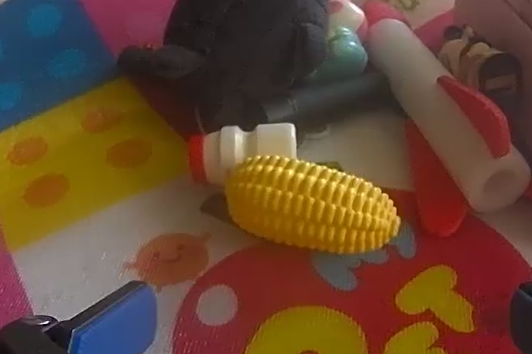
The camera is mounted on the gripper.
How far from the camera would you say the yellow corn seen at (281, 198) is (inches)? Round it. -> 8 in
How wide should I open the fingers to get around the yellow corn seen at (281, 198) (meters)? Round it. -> 0.03 m
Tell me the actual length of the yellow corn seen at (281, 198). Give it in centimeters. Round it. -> 7 cm
